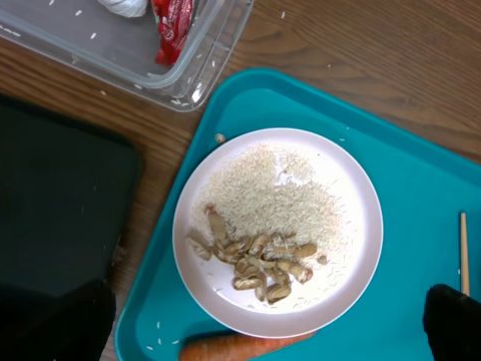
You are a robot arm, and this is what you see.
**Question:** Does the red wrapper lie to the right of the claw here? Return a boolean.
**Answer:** false

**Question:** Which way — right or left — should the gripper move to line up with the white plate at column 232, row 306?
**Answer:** left

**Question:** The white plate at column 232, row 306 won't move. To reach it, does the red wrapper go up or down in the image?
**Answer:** down

